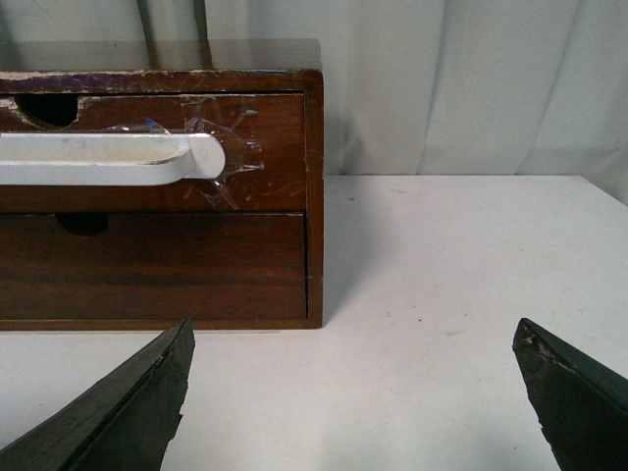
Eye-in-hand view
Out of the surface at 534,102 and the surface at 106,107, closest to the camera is the surface at 106,107.
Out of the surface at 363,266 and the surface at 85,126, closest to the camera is the surface at 85,126.
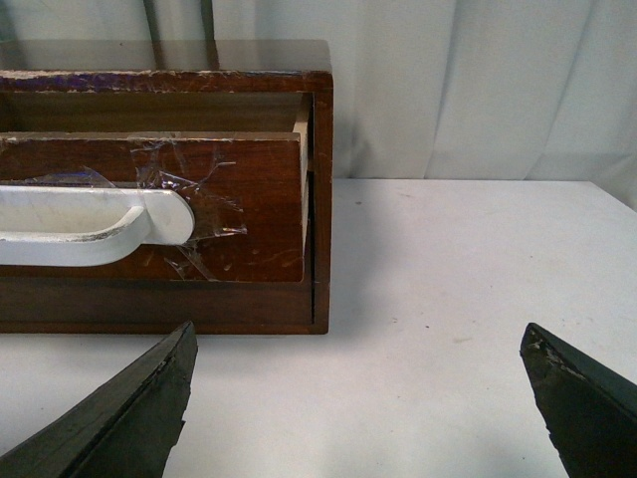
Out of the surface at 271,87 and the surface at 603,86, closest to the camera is the surface at 271,87.
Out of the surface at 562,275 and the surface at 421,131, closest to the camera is the surface at 562,275.
